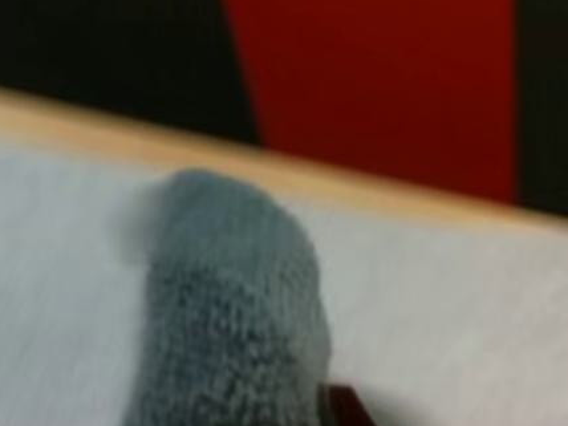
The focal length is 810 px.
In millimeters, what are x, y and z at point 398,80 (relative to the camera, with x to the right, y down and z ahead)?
(102, -119, 737)

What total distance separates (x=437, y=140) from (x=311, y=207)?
0.265 m

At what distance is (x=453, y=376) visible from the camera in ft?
1.578

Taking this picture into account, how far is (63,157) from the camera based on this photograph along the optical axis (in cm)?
51.8

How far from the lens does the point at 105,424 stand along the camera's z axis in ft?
1.367

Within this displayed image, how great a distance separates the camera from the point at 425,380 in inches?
18.70

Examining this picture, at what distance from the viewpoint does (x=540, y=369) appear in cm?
49.6

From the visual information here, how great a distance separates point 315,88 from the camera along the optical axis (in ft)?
2.501

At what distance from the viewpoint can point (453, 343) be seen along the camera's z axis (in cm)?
49.4

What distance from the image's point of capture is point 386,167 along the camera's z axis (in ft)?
2.640

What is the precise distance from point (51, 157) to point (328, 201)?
0.184 metres

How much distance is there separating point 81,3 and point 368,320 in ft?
1.289

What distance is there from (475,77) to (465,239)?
23.0 cm

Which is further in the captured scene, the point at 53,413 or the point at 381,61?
the point at 381,61

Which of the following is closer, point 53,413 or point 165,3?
point 53,413

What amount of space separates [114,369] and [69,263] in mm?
74

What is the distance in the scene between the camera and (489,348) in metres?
0.498

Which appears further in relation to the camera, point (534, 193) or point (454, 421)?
point (534, 193)

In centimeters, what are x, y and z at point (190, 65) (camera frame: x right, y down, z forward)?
(-8.8, -13.9, 76.4)

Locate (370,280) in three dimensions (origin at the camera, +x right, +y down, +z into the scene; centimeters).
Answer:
(5.4, 4.3, 51.0)

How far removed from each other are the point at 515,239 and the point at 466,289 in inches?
2.40
